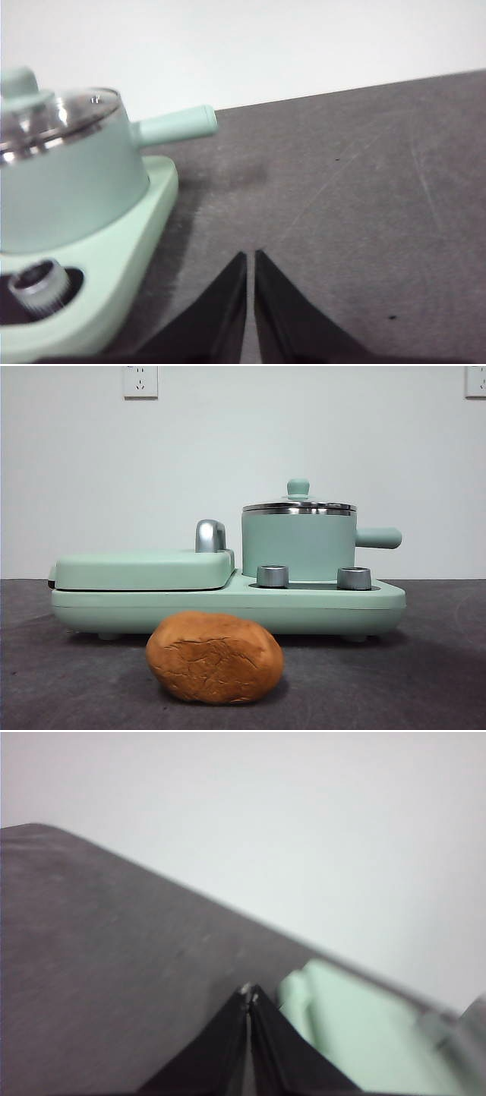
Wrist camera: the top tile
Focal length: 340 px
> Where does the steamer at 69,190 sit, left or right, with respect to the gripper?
left
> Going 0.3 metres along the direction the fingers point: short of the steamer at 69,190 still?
No.
